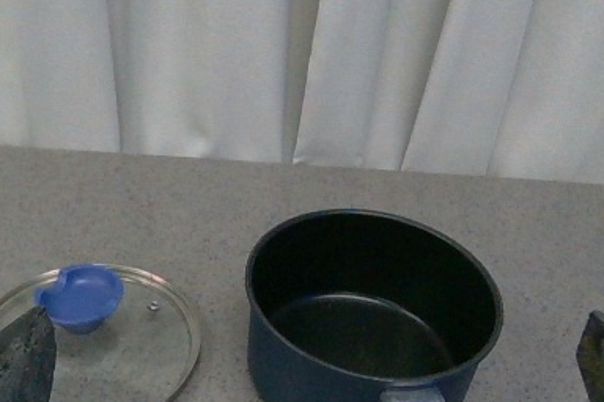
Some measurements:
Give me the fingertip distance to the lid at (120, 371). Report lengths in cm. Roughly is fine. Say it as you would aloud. thirty-seven centimetres
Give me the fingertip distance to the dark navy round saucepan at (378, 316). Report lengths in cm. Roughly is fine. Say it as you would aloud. forty-two centimetres
